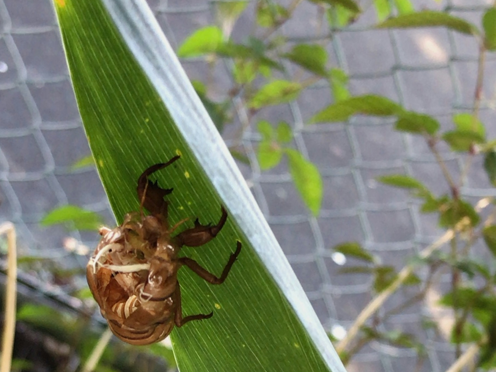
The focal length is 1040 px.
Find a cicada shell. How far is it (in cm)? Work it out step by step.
Location: (147, 267)
Opposite edges: (128, 341), (177, 155)
Size in pixels = sqrt((177 - 128)^2 + (341 - 155)^2) = 192 px
True size: about 3.6 cm
Depth = focal length * true size / size in pixels = 1040 * 3.6 / 192 = 19.5 cm
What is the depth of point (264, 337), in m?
0.148
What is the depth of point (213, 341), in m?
0.157
